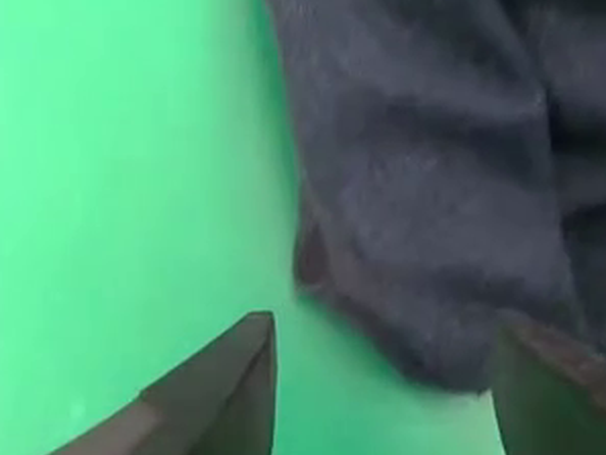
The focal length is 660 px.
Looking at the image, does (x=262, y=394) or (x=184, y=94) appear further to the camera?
(x=184, y=94)

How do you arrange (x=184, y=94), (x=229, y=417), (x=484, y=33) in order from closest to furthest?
(x=229, y=417), (x=484, y=33), (x=184, y=94)

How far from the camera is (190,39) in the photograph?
209 millimetres

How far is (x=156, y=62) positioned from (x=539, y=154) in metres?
0.119

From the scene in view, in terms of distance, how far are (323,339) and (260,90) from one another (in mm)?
78

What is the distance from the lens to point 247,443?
77mm

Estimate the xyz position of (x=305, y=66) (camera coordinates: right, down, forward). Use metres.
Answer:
(0.001, -0.041, 0.168)

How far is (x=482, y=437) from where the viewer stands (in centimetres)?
18.2

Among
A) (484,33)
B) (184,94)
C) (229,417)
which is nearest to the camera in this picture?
(229,417)

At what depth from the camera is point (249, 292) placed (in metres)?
0.191

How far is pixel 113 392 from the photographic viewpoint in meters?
0.186

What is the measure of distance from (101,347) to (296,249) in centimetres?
6.2

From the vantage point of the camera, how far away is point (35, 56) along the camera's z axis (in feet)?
0.683

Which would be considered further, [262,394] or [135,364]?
[135,364]

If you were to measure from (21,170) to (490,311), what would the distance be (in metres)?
0.141

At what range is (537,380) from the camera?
0.297ft

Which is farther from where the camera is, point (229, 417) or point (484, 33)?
point (484, 33)

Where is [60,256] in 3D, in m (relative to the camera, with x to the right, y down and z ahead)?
(-0.070, 0.008, 0.194)

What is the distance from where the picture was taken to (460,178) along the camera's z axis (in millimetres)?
155

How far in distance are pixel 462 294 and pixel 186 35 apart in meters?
0.119

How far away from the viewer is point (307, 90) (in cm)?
16.7

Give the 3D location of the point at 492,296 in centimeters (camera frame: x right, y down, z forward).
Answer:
(4.5, 1.6, 15.5)

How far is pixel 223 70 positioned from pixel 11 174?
7.1 cm
